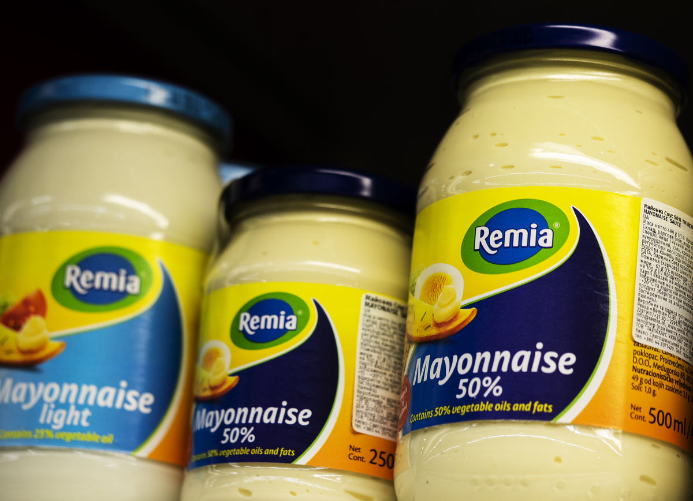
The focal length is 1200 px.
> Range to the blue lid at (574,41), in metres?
~0.400 m.
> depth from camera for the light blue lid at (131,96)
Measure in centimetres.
~50.0 cm.
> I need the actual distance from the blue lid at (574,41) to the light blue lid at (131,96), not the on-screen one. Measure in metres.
~0.193 m.
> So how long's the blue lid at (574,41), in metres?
~0.074 m.
